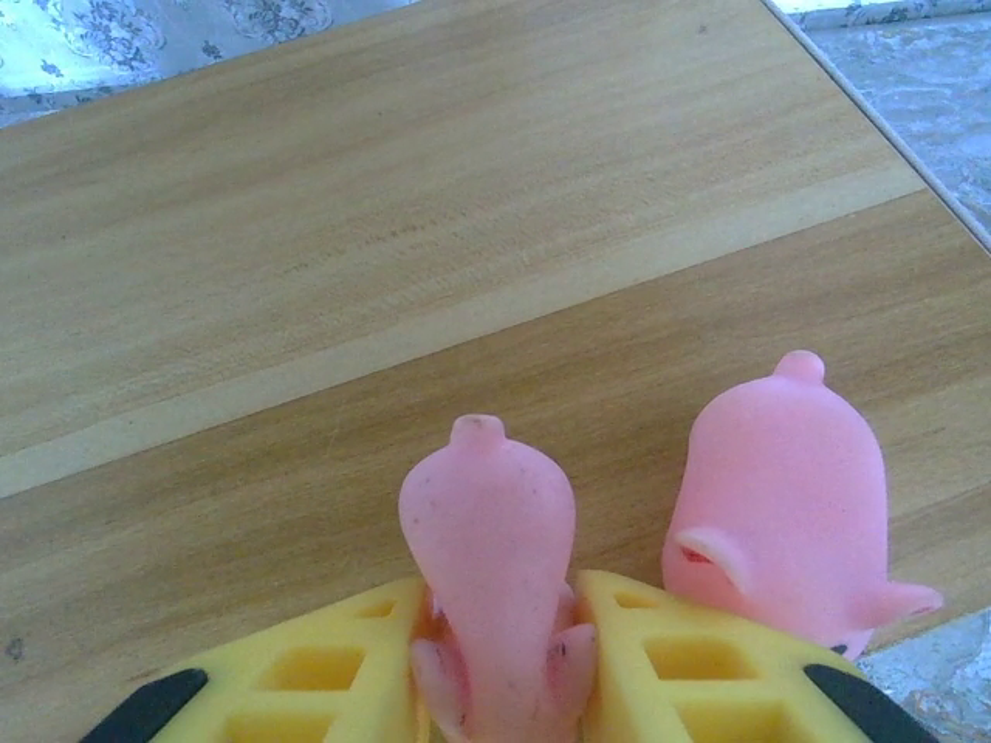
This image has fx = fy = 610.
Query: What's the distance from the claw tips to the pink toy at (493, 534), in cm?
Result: 1.6 centimetres.
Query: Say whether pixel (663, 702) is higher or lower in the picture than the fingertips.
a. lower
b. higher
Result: a
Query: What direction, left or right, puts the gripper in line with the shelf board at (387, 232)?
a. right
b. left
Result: b
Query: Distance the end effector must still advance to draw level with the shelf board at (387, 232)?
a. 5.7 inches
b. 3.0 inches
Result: b
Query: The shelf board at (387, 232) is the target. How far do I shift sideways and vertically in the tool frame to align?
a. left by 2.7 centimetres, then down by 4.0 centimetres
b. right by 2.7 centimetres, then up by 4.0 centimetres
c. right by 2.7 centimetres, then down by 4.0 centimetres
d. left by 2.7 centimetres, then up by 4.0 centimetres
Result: d
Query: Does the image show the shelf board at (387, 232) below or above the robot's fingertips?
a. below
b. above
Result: b
